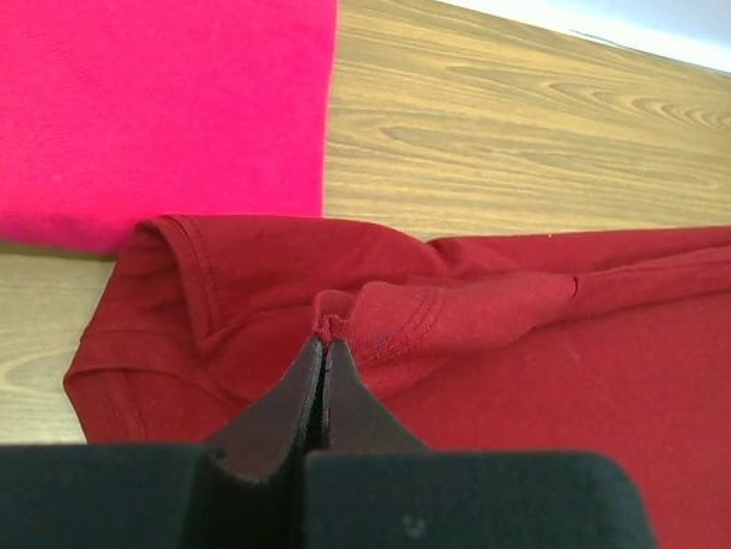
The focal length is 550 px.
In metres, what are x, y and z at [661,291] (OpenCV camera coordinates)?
(0.217, 0.012, 0.407)

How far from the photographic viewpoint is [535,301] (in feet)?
1.061

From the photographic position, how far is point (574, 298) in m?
0.362

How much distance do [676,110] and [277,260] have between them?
1.438ft

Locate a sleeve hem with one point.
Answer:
[359, 326]

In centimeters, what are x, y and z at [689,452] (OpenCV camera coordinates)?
(22.3, 12.3, 37.9)

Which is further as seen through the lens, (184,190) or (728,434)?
(728,434)

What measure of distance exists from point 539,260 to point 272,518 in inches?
14.12

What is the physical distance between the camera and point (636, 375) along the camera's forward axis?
0.386 m

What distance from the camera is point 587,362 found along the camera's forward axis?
0.373 metres

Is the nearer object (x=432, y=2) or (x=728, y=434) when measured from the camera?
(x=728, y=434)

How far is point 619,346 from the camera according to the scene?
389 mm

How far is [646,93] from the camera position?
1.693 feet

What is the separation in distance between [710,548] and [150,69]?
45.9 cm

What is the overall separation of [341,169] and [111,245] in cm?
15.4

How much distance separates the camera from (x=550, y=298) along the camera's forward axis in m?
0.336

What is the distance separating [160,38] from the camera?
0.322 meters

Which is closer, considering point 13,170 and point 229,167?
point 13,170
